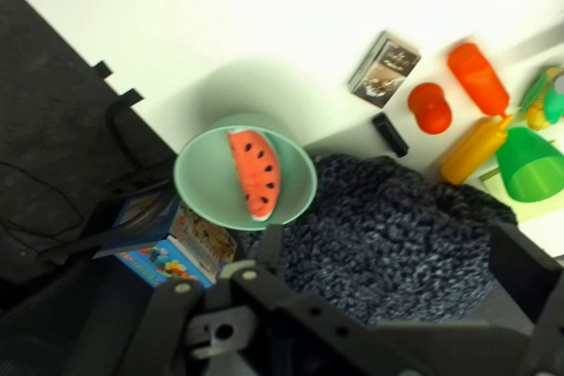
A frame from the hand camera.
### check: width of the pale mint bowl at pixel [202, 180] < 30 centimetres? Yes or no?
Yes.

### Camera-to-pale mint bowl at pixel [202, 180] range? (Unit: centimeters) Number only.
49

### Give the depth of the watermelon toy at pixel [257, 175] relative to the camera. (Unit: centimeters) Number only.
48

